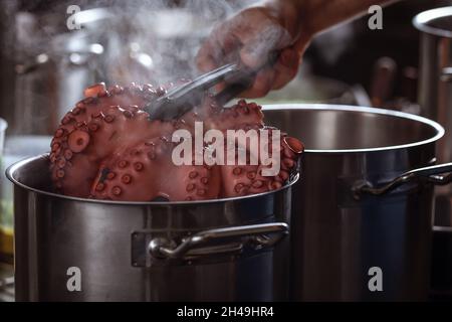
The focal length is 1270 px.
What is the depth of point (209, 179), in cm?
124.3
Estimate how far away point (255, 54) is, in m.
1.433
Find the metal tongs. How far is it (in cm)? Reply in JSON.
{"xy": [199, 89], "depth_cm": 129.9}
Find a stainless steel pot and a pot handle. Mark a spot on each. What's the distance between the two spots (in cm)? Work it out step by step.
Stainless steel pot: at (147, 245), depth ≈ 116.8 cm
Pot handle: at (218, 234), depth ≈ 113.5 cm
Offset across the image ≈ 6.7 cm
Depth offset = 116.8 − 113.5 = 3.3 cm
Total distance = √(offset across the image² + depth offset²) = √(6.7² + 3.3²) = 7.5 cm
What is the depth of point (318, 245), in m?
1.413
